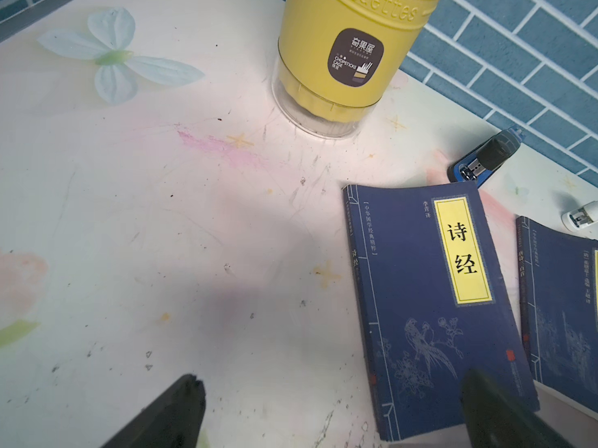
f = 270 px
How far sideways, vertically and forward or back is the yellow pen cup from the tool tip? 0.014 m right, 0.110 m up, 0.168 m forward.
